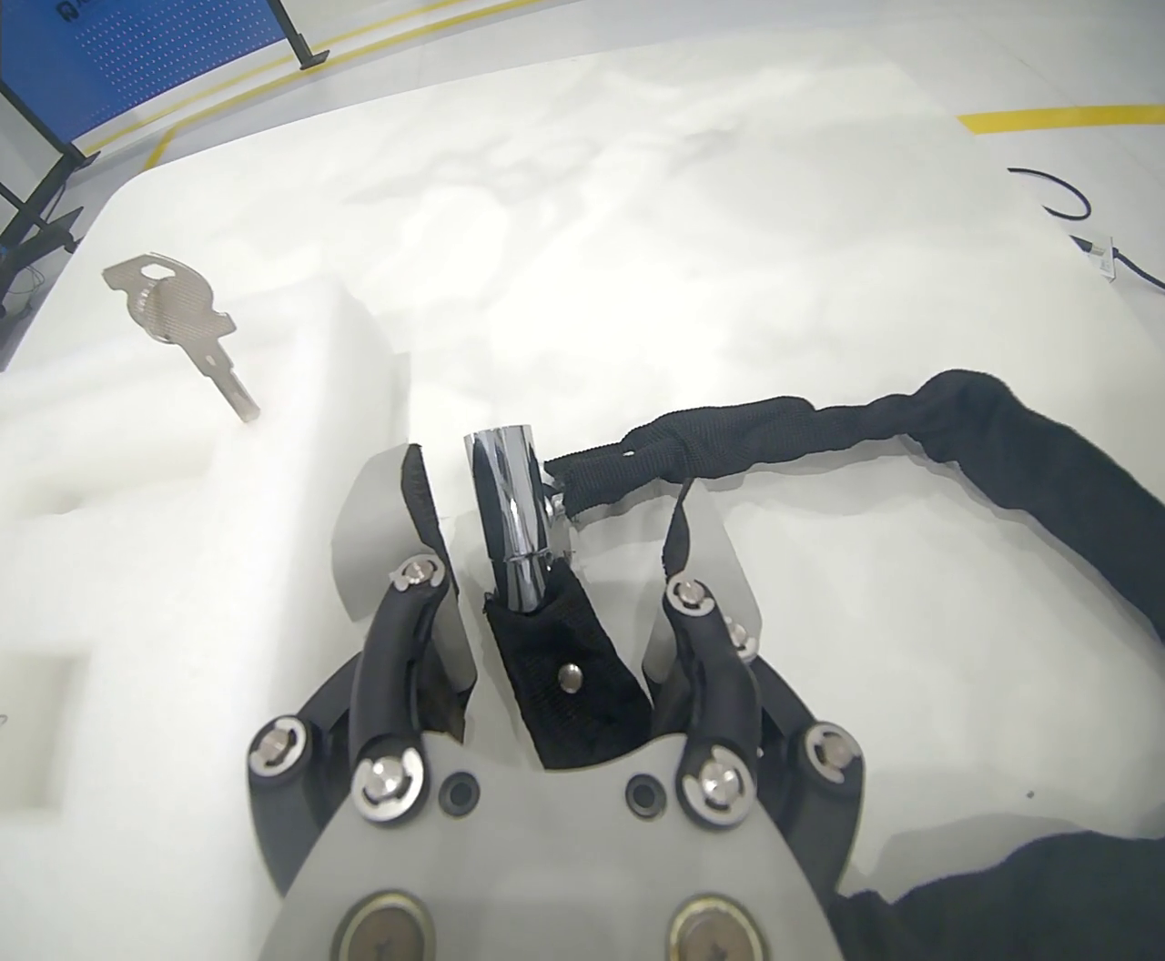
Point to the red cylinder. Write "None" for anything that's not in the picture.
None
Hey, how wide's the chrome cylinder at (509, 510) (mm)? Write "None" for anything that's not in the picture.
Probably around 17mm.
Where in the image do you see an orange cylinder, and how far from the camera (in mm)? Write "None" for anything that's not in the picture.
None
